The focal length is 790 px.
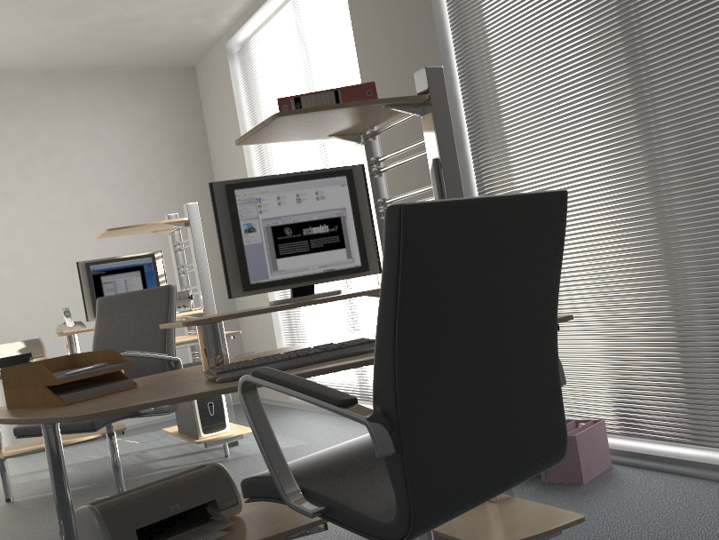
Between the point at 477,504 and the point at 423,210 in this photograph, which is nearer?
the point at 423,210

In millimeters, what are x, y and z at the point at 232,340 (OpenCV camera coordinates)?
(-1124, 625, 7004)

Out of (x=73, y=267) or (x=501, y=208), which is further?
(x=73, y=267)

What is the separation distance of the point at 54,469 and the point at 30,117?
501 centimetres

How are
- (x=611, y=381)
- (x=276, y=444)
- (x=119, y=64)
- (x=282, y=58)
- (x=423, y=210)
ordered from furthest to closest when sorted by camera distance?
(x=119, y=64)
(x=282, y=58)
(x=611, y=381)
(x=276, y=444)
(x=423, y=210)

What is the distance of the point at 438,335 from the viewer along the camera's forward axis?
1393 mm

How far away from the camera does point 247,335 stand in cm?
692

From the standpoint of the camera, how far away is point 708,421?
286 cm

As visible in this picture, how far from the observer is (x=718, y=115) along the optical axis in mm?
2656

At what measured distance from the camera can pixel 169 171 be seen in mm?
6875

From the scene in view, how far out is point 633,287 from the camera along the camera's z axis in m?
3.09

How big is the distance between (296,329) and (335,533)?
127 inches

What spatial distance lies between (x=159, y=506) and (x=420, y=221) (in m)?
1.35

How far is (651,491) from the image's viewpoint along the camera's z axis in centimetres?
277

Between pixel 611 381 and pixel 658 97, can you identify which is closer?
pixel 658 97

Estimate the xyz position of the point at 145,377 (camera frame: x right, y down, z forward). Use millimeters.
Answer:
(-676, 341, 2511)

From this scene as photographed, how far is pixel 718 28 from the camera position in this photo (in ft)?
8.57

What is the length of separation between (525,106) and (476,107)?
0.36 meters

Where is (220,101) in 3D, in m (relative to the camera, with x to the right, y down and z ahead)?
(-1.15, -1.40, 6.64)

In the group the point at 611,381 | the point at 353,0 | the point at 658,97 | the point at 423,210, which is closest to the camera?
the point at 423,210

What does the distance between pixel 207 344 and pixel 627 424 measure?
1.85m

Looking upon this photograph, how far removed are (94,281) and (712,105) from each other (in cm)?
372

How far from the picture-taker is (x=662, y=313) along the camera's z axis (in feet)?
9.79
